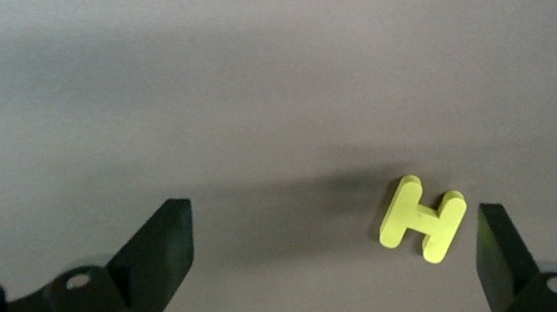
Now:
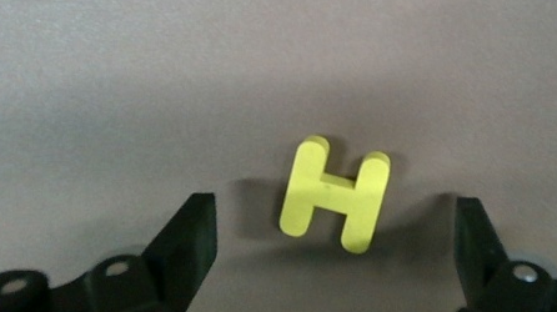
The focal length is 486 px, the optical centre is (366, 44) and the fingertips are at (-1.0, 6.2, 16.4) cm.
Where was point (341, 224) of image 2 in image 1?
[421, 240]
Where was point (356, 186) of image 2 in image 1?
[440, 215]
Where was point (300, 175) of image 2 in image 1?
[400, 204]
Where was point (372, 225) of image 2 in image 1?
[448, 244]
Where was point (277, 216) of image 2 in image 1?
[377, 231]
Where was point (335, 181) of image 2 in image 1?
[424, 210]
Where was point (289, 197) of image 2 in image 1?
[389, 219]
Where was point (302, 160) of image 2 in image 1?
[404, 194]
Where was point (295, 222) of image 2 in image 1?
[390, 238]
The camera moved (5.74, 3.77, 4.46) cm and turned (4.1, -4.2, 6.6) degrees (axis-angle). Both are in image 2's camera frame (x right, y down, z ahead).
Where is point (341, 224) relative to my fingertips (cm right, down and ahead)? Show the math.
In image 1: (421, 240)
Lens distortion: small
With the camera's turn undone = (421, 240) rotated by (-4.1, 4.2, -6.6) degrees = (485, 274)
Disparity in x = 485 - 341 = 144 px
Pixels from centre = 485 - 366 = 119 px
Depth = (focal length * move right - pixels from centre * move ahead) / disparity = (486 * 5.74 - 119 * 4.46) / 144 = (2789.64 - 530.74) / 144 = 2258.9 / 144 = 15.7 cm
Right of the camera = (x - centre x) * depth / focal length = (341 - 366) * 15.7 / 486 = -0.8 cm
Down from the camera = (y - centre y) * depth / focal length = (224 - 44) * 15.7 / 486 = 5.8 cm
Offset = (right, down, depth) - fingertips = (-0.8, 5.8, 15.7) - (-1.0, 6.2, 16.4) = (0.2, -0.4, -0.7) cm
Between the fingers? yes
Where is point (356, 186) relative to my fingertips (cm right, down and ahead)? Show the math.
In image 1: (440, 215)
Lens distortion: small
With the camera's turn undone = (440, 215) rotated by (-4.1, 4.2, -6.6) degrees = (502, 246)
Disparity in x = 502 - 356 = 146 px
Pixels from centre = 502 - 366 = 136 px
Depth = (focal length * move right - pixels from centre * move ahead) / disparity = (486 * 5.74 - 136 * 4.46) / 146 = (2789.64 - 606.56) / 146 = 2183.08 / 146 = 15.0 cm
Right of the camera = (x - centre x) * depth / focal length = (356 - 366) * 15.0 / 486 = -0.3 cm
Down from the camera = (y - centre y) * depth / focal length = (186 - 44) * 15.0 / 486 = 4.4 cm
Offset = (right, down, depth) - fingertips = (-0.3, 4.4, 15.0) - (-1.0, 6.2, 16.4) = (0.7, -1.8, -1.4) cm
Between the fingers? no
